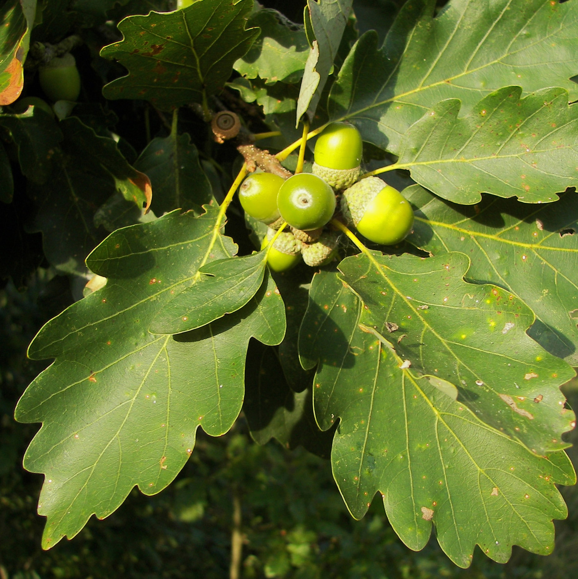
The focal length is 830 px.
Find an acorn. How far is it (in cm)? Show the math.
Position in the image: (377, 211)
Edge pixels: (347, 189), (407, 233)
Size in the image = √((407 - 347)² + (233 - 189)²) = 74 px
Real size ≈ 2.0 cm
Depth = focal length · real size / size in the image = 830 · 2.0 / 74 = 22.4 cm
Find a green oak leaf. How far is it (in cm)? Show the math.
Position in the image: (136, 373)
Edge pixels: (43, 545), (217, 209)
Size in the image = √((217 - 43)² + (545 - 209)²) = 378 px
Real size ≈ 10.1 cm
Depth = focal length · real size / size in the image = 830 · 10.1 / 378 = 22.2 cm
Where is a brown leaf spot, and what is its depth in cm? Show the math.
Position in the image: (515, 406)
Edge pixels: (499, 394), (533, 419)
Size in the image = √((533 - 499)² + (419 - 394)²) = 42 px
Real size ≈ 1.0 cm
Depth = focal length · real size / size in the image = 830 · 1.0 / 42 = 19.8 cm
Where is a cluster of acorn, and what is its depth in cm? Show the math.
Position in the image: (322, 204)
Edge pixels: (251, 216), (399, 191)
Size in the image = √((399 - 251)² + (216 - 191)²) = 150 px
Real size ≈ 4.1 cm
Depth = focal length · real size / size in the image = 830 · 4.1 / 150 = 22.7 cm
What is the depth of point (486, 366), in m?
0.21
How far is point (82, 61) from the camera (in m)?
0.27
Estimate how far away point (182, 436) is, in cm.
22.0
